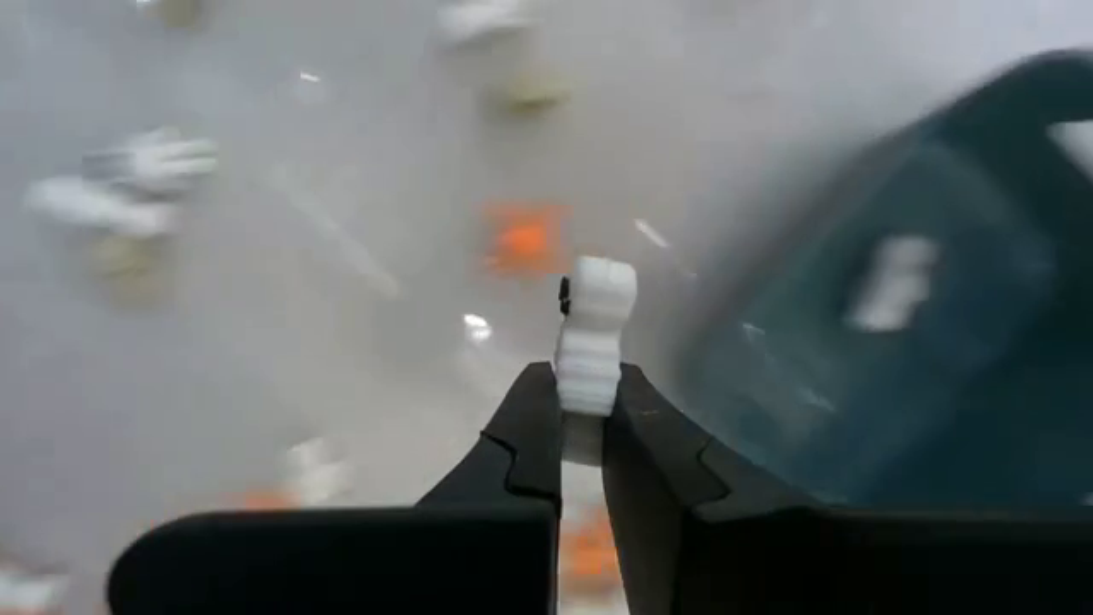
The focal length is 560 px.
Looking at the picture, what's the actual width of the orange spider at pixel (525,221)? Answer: About 23 millimeters.
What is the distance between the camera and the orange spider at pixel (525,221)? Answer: About 200 millimeters.
